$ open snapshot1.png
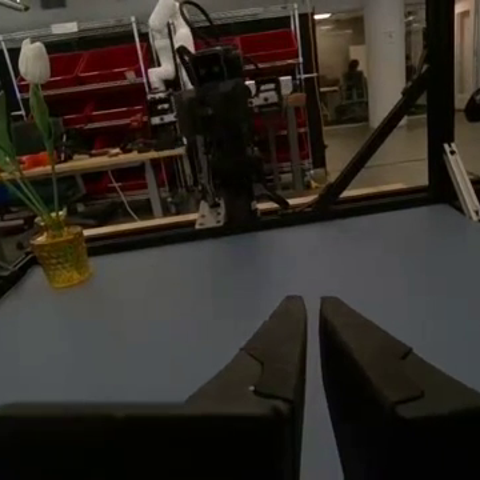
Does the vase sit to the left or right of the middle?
Left
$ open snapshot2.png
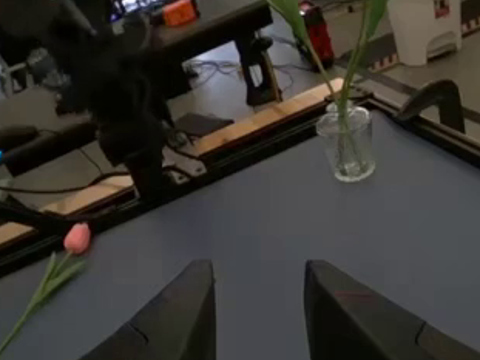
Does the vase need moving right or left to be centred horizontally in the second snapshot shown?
Left
